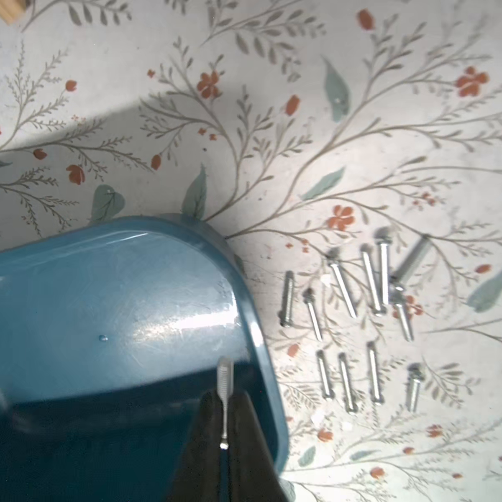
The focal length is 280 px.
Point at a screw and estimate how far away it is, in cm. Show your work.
Pixel: (414, 370)
Opposite edges: (414, 412), (416, 363)
Apparent size = √((416 - 414)² + (412 - 363)²) = 49 px
True size ≈ 3.5 cm
Depth = focal length × true size / apparent size = 280 × 3.5 / 49 = 20.0 cm
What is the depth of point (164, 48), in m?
0.15
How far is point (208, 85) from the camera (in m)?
0.16
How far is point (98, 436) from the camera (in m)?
0.23
